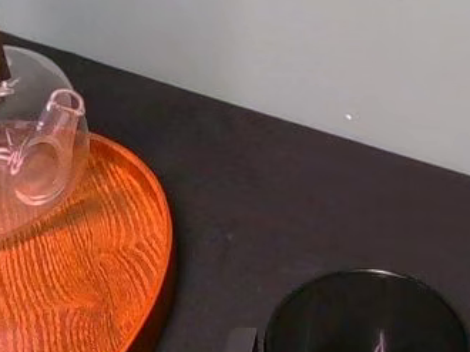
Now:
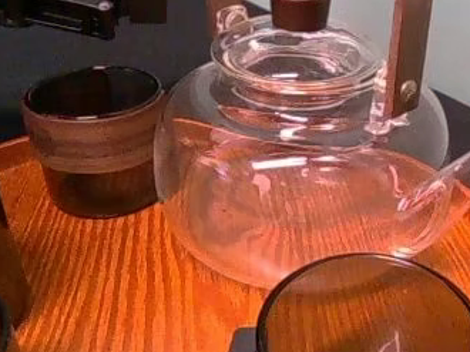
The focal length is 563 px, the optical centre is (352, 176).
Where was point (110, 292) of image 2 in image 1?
out of view
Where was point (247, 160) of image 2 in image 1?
out of view
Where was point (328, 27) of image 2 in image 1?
out of view
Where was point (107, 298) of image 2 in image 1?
out of view
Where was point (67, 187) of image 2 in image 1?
out of view
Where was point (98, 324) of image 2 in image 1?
out of view
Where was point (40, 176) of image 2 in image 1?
out of view
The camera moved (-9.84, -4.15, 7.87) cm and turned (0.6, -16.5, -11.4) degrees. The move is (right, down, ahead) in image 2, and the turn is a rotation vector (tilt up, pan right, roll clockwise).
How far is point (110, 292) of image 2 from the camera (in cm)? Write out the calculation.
In image 1: out of view, so can't triangulate
Depth by eye ≈ 25.1 cm
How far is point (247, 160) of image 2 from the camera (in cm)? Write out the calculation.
In image 1: out of view, so can't triangulate
Depth by eye ≈ 23.2 cm
